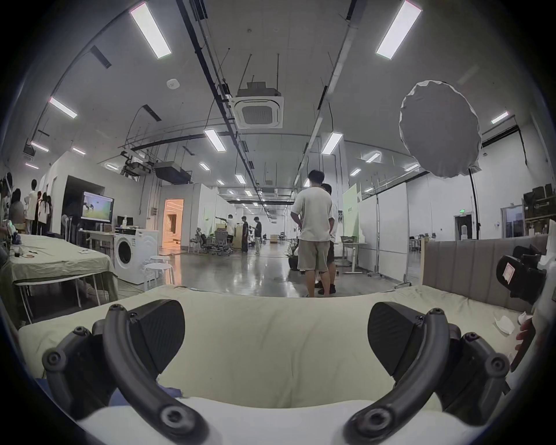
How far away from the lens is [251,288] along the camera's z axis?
8.261ft

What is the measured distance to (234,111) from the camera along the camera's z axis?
2762 mm

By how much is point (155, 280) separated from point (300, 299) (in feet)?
8.086

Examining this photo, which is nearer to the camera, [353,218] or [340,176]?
[353,218]

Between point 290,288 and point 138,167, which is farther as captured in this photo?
point 138,167

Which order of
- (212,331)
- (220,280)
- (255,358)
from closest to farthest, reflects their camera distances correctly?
(255,358), (212,331), (220,280)

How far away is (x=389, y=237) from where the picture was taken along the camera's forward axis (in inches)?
108.24

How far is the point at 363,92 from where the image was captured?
10.659 ft

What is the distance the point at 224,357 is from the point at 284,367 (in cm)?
18.1

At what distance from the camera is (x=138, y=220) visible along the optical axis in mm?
5164

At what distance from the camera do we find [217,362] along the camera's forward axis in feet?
1.128

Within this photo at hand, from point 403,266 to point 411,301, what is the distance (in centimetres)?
212.0

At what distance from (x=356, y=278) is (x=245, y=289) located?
87.65 inches

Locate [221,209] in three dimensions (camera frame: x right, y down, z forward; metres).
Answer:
(-2.640, -0.665, 7.357)

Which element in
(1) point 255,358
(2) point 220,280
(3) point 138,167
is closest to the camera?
(1) point 255,358

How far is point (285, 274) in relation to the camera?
3.561 meters

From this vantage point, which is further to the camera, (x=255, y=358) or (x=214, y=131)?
(x=214, y=131)

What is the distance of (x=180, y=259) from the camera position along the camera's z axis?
14.183 feet

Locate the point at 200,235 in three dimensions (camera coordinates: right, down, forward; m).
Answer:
(-3.030, 0.460, 5.945)

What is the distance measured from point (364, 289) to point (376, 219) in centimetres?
169.6

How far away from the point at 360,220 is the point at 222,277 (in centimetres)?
361.0

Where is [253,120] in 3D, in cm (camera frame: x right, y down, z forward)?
(-52.6, -222.6, 310.2)

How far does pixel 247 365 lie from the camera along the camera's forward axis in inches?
13.67
